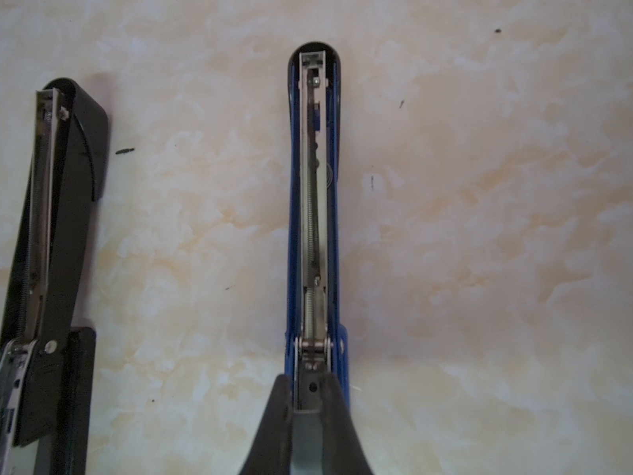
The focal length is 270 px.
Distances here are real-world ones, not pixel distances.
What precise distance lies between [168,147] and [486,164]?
190mm

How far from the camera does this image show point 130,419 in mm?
143

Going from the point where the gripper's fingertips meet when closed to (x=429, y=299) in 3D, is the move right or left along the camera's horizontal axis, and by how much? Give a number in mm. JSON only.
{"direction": "right", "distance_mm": 64}

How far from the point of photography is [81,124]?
5.99 inches

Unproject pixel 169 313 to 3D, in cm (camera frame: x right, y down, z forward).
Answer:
(-8.6, 4.2, 15.1)

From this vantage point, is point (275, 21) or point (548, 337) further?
point (275, 21)

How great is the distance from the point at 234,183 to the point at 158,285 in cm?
7.3

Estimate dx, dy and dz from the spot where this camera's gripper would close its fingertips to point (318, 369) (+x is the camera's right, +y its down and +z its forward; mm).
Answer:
(6, 3, 21)

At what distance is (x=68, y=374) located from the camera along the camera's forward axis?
0.459 feet

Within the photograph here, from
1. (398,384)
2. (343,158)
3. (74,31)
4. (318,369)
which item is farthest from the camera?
(74,31)

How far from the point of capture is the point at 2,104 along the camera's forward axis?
18.4 cm

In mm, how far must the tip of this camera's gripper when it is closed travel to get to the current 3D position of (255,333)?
59

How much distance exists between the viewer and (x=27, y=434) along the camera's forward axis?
0.398 ft

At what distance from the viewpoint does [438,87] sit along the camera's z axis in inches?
6.29

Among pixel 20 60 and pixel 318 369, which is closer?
pixel 318 369

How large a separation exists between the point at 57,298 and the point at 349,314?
6.20 inches

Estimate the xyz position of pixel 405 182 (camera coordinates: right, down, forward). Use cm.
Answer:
(5.0, -2.9, 15.2)

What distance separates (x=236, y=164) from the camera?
0.532 feet

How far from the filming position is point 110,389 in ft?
0.48

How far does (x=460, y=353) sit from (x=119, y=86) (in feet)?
0.86

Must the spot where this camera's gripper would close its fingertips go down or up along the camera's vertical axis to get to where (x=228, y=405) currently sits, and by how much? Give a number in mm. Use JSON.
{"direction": "down", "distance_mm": 34}

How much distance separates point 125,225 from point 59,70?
12.8 cm

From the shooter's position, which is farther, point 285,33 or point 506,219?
point 285,33

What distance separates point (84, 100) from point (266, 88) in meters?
0.11

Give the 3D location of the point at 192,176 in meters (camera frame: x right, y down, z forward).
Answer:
(-0.078, -0.036, 0.163)

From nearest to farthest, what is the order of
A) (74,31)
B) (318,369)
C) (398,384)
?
(318,369)
(398,384)
(74,31)

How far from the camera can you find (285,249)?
152 mm
